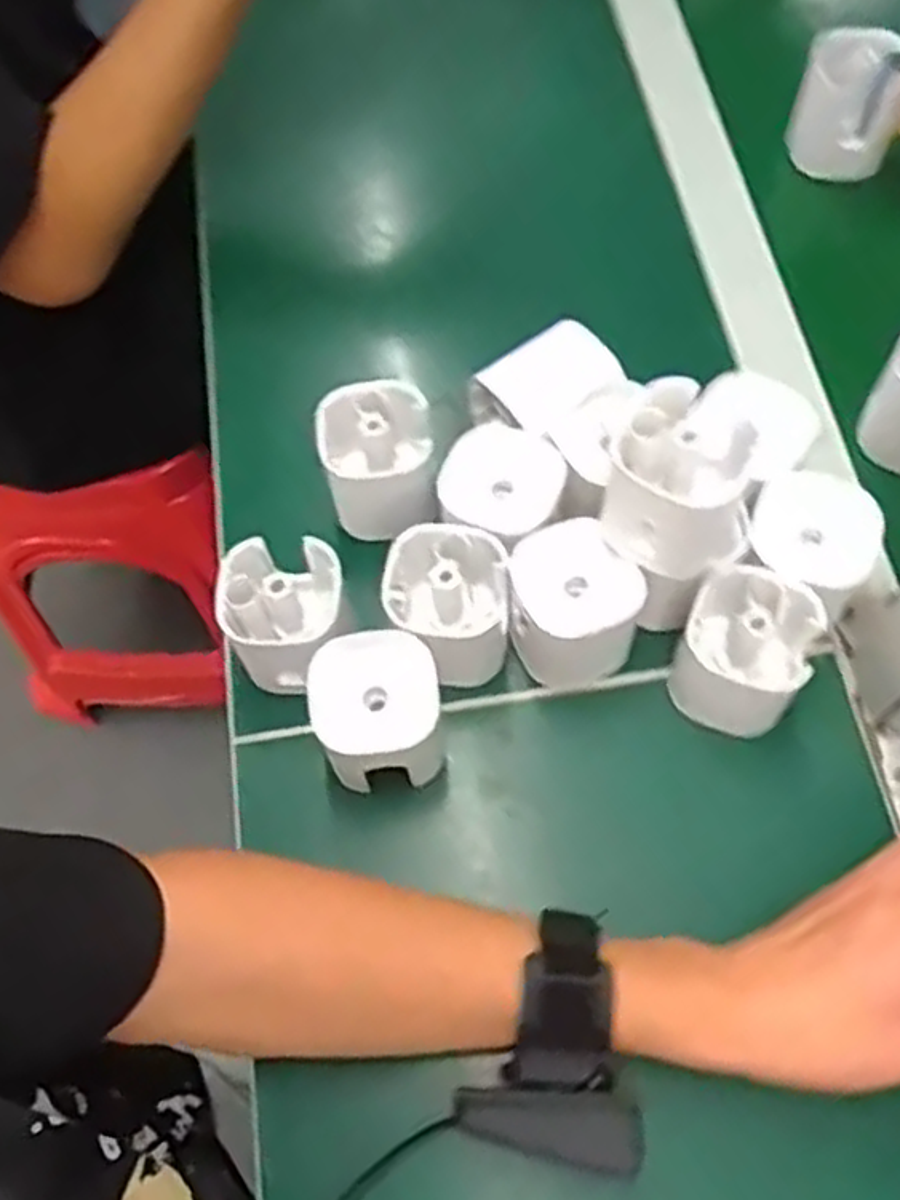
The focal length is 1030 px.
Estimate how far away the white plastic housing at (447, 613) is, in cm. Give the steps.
Opposite edges: (446, 523), (446, 688)
True span ≈ 7.7 cm
Span in pixels = 688 - 523 = 165 px
Depth = focal length * true span / span in pixels = 1030 * 7.7 / 165 = 48.1 cm
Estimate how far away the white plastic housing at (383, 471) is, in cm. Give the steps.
Opposite edges: (377, 379), (377, 542)
True span ≈ 8.0 cm
Span in pixels = 542 - 379 = 163 px
Depth = focal length * true span / span in pixels = 1030 * 8.0 / 163 = 50.6 cm
